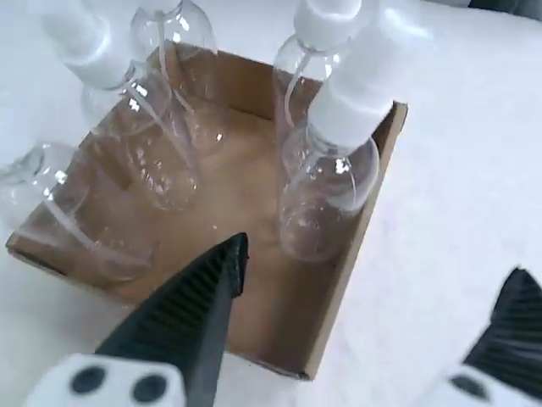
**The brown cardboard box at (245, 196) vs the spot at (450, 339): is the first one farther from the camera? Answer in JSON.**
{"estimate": true}

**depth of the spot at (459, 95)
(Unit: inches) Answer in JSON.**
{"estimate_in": 11.9}

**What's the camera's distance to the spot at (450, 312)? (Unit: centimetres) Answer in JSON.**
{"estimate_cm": 22.1}

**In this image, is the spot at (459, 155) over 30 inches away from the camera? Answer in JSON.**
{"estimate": false}

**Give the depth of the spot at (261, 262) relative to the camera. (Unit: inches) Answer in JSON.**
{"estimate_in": 9.3}

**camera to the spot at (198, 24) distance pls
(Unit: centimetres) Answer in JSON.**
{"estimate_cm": 20.2}

